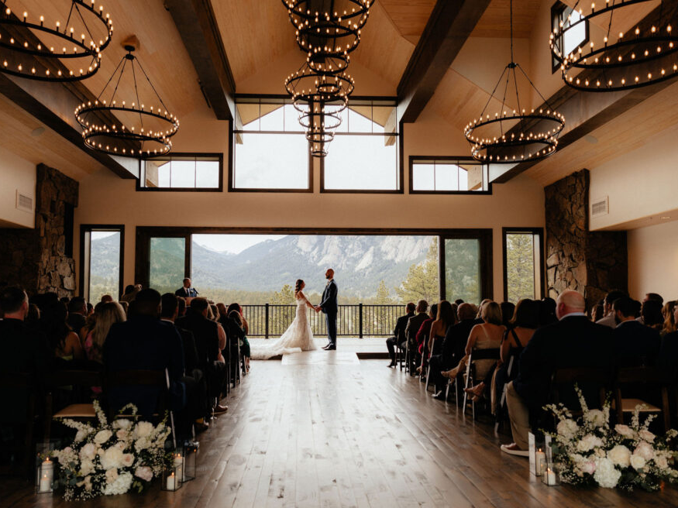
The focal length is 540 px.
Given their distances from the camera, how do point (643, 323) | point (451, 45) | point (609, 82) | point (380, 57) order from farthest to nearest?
1. point (380, 57)
2. point (451, 45)
3. point (609, 82)
4. point (643, 323)

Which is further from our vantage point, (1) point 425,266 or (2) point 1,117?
(1) point 425,266

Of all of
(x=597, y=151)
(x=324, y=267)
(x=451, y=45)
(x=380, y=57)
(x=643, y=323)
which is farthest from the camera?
(x=324, y=267)

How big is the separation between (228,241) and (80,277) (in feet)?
90.7

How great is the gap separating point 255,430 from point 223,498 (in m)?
1.61

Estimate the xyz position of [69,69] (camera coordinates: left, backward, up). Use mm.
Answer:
(3524, -6942, 2415)

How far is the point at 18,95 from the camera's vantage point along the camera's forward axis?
6497 mm

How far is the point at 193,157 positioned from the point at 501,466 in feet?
30.8

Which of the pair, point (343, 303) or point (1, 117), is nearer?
point (1, 117)

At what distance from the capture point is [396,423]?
197 inches

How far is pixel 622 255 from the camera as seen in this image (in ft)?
32.7

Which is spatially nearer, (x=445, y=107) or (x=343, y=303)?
(x=445, y=107)

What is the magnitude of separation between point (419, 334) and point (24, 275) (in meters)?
6.76

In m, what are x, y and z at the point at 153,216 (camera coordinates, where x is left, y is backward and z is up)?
(3.88, -11.14, 0.78)

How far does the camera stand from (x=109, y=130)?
7.00 m

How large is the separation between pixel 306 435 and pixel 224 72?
756cm

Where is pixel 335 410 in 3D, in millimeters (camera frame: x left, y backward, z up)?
(42, -5560, -1611)

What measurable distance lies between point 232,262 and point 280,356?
29.6m

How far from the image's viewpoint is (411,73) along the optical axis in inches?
402

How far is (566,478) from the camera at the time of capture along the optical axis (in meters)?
3.36

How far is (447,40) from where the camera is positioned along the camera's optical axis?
7369 millimetres

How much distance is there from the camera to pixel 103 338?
3859 mm

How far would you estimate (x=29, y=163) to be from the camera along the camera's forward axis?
9111 millimetres
